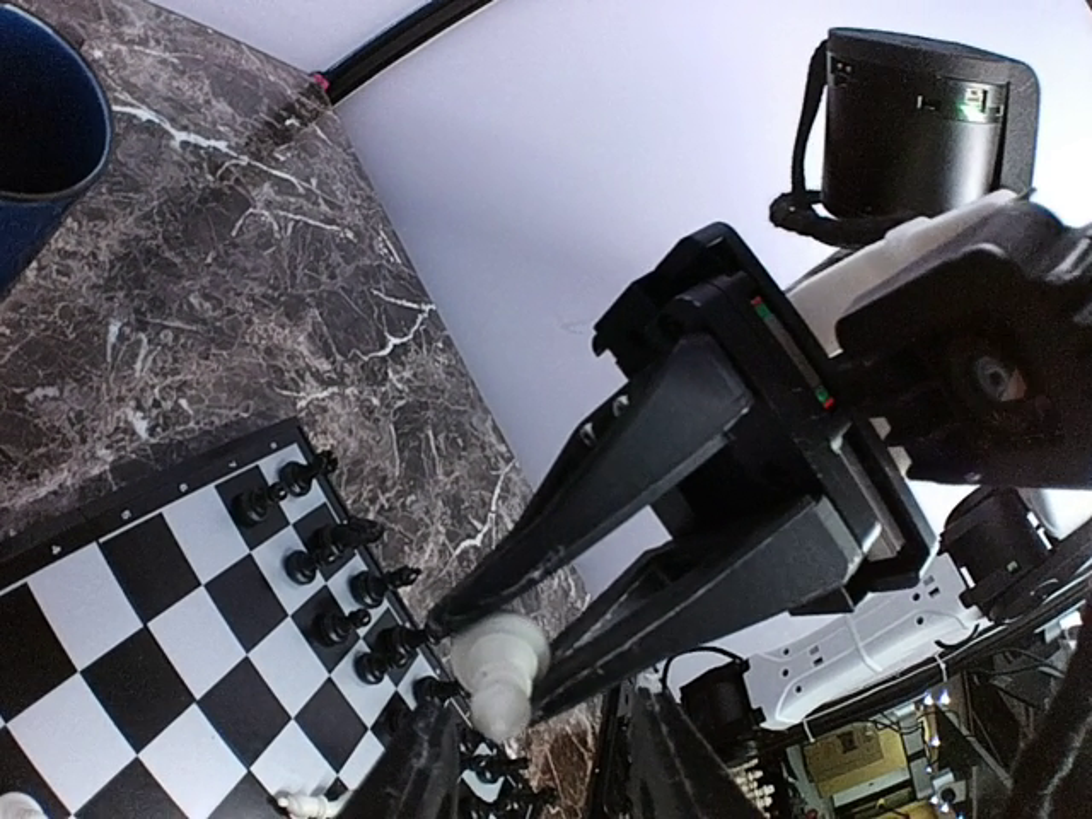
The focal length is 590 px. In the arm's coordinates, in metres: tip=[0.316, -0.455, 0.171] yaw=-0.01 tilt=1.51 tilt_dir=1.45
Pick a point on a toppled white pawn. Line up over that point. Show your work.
Toppled white pawn: pixel (499, 657)
Where the gripper would land: (155, 787)
Gap right in the picture: about -0.006 m (as if seen from straight overhead; perspective puts the point's pixel right of the landing spot)
Gap up in the picture: about 0.013 m
Picture right, in the arm's axes = (cos(yaw), sin(yaw)) = (cos(-0.01), sin(-0.01)) = (1.000, -0.010)
Picture up, in the arm's axes = (-sin(yaw), cos(yaw)) = (0.010, 1.000)
Move = gap right * picture right + gap up * picture up = -0.006 * (1.000, -0.010) + 0.013 * (0.010, 1.000) = (-0.006, 0.013) m
Target = tip + move = (0.316, -0.455) + (-0.006, 0.013) = (0.310, -0.442) m
Distance to move = sqrt((-0.006)^2 + 0.013^2) = 0.014 m
Lined up before the move (within 0.02 m)? 0.014 < 0.02, so yes
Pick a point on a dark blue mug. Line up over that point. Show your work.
Dark blue mug: pixel (58, 144)
Where the gripper would land: (155, 787)
Gap right in the picture: about -0.173 m
Gap up in the picture: about 0.117 m
Picture right, in the arm's axes = (cos(yaw), sin(yaw)) = (cos(-0.01), sin(-0.01)) = (1.000, -0.010)
Picture up, in the arm's axes = (-sin(yaw), cos(yaw)) = (0.010, 1.000)
Move = gap right * picture right + gap up * picture up = -0.173 * (1.000, -0.010) + 0.117 * (0.010, 1.000) = (-0.172, 0.119) m
Target = tip + move = (0.316, -0.455) + (-0.172, 0.119) = (0.144, -0.336) m
Distance to move = sqrt((-0.172)^2 + 0.119^2) = 0.209 m
Lined up before the move (within 0.02 m)? 0.209 >= 0.02, so no
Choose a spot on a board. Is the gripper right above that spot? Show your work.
Board: pixel (173, 686)
Where the gripper would land: (155, 787)
Gap right in the picture: about -0.008 m (as if seen from straight overhead; perspective puts the point's pixel right of the landing spot)
Gap up in the picture: about 0.035 m
Picture right, in the arm's axes = (cos(yaw), sin(yaw)) = (cos(-0.01), sin(-0.01)) = (1.000, -0.010)
Picture up, in the arm's axes = (-sin(yaw), cos(yaw)) = (0.010, 1.000)
Move = gap right * picture right + gap up * picture up = -0.008 * (1.000, -0.010) + 0.035 * (0.010, 1.000) = (-0.008, 0.035) m
Target = tip + move = (0.316, -0.455) + (-0.008, 0.035) = (0.308, -0.420) m
Distance to move = sqrt((-0.008)^2 + 0.035^2) = 0.036 m
Lined up (within 0.02 m)? 0.036 >= 0.02, so no
